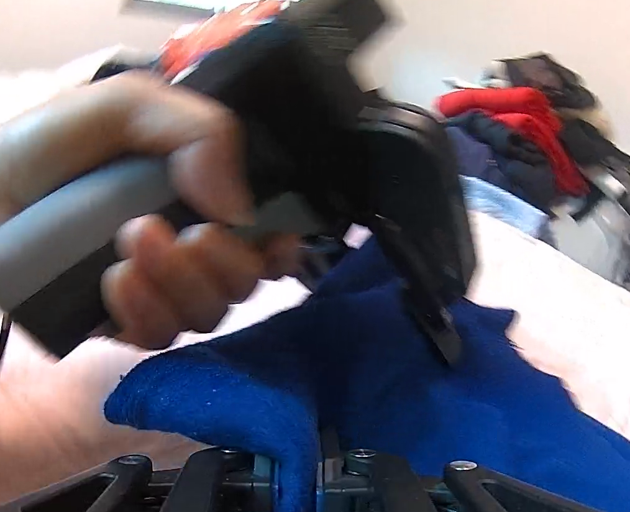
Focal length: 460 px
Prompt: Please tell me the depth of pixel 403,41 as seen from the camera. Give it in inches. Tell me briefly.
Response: The camera sees pixel 403,41 at a depth of 110.5 in.

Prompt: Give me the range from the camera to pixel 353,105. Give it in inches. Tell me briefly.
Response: The distance from the camera to pixel 353,105 is 7.0 in.

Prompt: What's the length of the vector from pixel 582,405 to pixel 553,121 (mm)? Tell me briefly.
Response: The distance from pixel 582,405 to pixel 553,121 is 1724 mm.

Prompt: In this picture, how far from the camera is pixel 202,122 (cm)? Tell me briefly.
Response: Pixel 202,122 has a depth from the camera of 14.1 cm.

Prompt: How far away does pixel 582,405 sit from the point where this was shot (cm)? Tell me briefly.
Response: The range from the camera to pixel 582,405 is 30.6 cm.

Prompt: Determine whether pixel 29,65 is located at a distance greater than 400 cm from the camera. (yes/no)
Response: no

